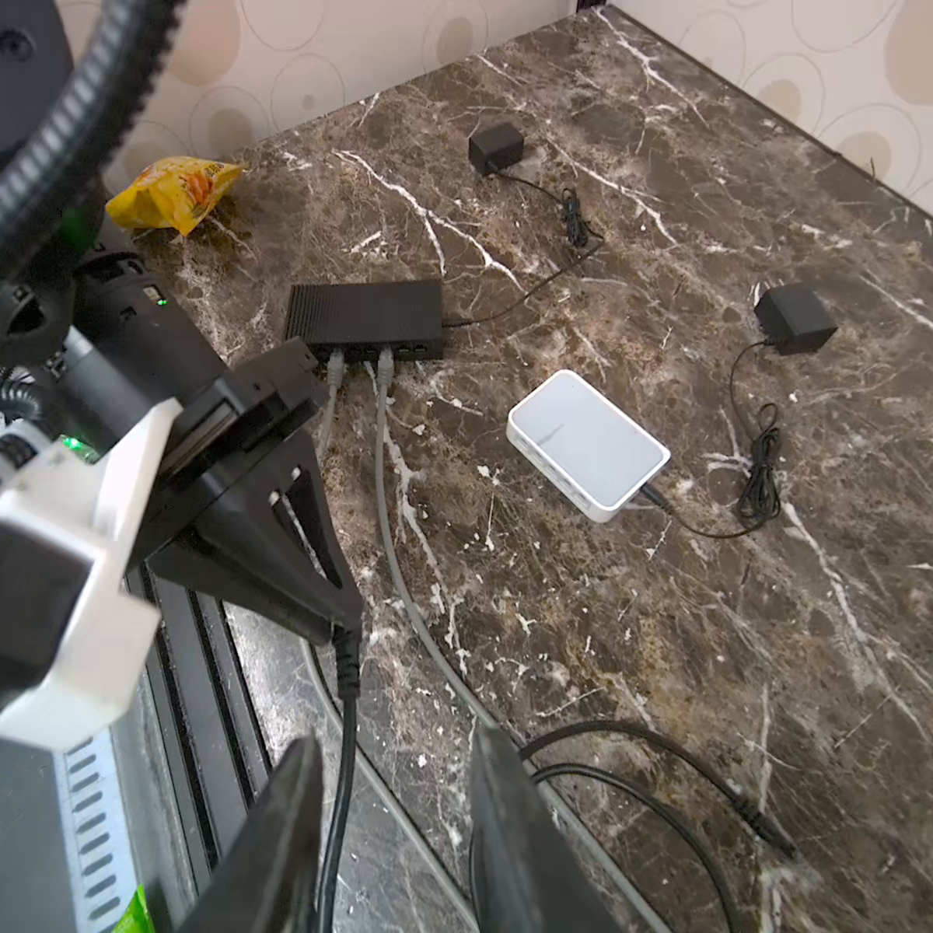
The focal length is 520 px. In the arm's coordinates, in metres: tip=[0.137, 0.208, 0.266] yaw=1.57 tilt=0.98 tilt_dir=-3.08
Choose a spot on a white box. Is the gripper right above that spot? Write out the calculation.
White box: at (571, 432)
Where the gripper would land: (433, 767)
Offset right in the image ~ 0.114 m
Offset up in the image ~ 0.205 m
Image right, in the arm's axes = (cos(yaw), sin(yaw)) = (cos(1.57), sin(1.57)) = (0.001, 1.000)
Image up, in the arm's axes = (-sin(yaw), cos(yaw)) = (-1.000, 0.001)
Move = offset right * image right + offset up * image up = 0.114 * (0.001, 1.000) + 0.205 * (-1.000, 0.001) = (-0.205, 0.114) m
Target = tip + move = (0.137, 0.208) + (-0.205, 0.114) = (-0.068, 0.322) m
Length of the move = sqrt((-0.205)**2 + 0.114**2) = 0.235 m
Lined up (within 0.02 m)? 0.235 >= 0.02, so no
